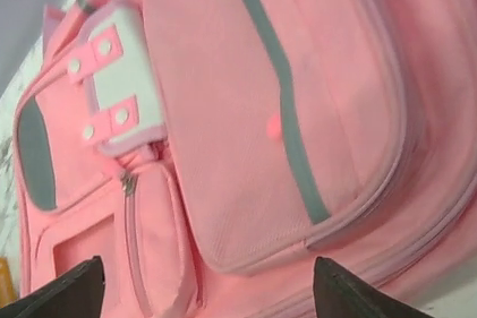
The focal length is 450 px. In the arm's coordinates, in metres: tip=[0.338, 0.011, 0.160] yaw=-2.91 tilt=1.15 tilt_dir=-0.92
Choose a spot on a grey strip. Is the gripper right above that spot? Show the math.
Grey strip: at (279, 72)
Where the gripper would land: (325, 266)
Gap right in the image: about -0.020 m
Gap up in the image: about 0.099 m
Image right, in the arm's axes = (cos(yaw), sin(yaw)) = (cos(-2.91), sin(-2.91)) = (-0.973, -0.230)
Image up, in the arm's axes = (-sin(yaw), cos(yaw)) = (0.230, -0.973)
Move = gap right * image right + gap up * image up = -0.020 * (-0.973, -0.230) + 0.099 * (0.230, -0.973) = (0.042, -0.092) m
Goal = tip + move = (0.338, 0.011) + (0.042, -0.092) = (0.380, -0.081) m
Length of the move = sqrt(0.042^2 + (-0.092)^2) = 0.101 m
Lined up (within 0.02 m)? 0.101 >= 0.02, so no
